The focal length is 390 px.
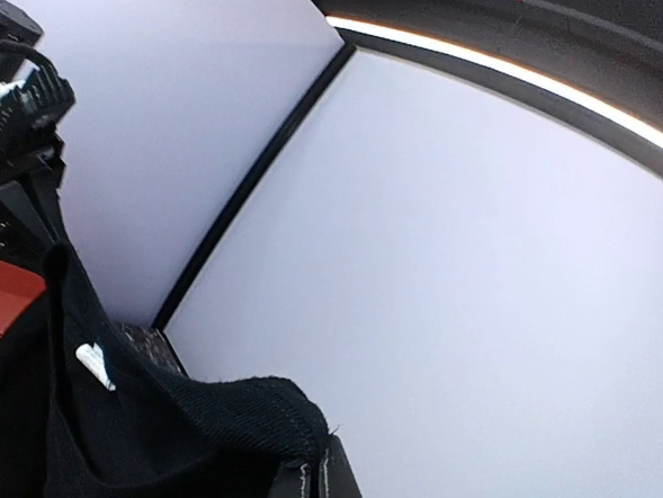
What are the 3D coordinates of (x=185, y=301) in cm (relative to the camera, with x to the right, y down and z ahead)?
(-39.9, 14.2, 99.4)

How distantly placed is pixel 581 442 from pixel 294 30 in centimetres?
102.1

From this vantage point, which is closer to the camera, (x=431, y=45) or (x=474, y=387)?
(x=474, y=387)

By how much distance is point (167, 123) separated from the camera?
75.8 centimetres

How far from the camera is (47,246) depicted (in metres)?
0.186

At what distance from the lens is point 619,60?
193.7 cm

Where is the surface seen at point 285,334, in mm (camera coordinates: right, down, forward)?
(-97, 180, 799)

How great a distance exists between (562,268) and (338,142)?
56.2 centimetres

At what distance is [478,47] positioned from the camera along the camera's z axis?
2506 mm

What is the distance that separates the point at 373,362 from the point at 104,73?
75.6cm

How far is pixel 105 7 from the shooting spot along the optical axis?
0.530m

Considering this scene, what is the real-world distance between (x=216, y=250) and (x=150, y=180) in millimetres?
270

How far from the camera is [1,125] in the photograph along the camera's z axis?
5.69 inches

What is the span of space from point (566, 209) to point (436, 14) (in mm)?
2935

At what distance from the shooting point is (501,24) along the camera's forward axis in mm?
2456

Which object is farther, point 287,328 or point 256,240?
point 256,240

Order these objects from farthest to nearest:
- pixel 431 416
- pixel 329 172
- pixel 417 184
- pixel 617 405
pixel 329 172, pixel 417 184, pixel 431 416, pixel 617 405

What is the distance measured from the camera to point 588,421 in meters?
0.467

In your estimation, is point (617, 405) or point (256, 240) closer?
point (617, 405)

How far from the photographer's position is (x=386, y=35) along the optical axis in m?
2.764

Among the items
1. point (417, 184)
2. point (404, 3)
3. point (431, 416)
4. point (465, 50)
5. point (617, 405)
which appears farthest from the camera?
point (404, 3)

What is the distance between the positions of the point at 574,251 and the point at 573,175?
0.460 ft

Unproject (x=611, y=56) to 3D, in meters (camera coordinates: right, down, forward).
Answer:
(1.965, -1.334, 1.971)
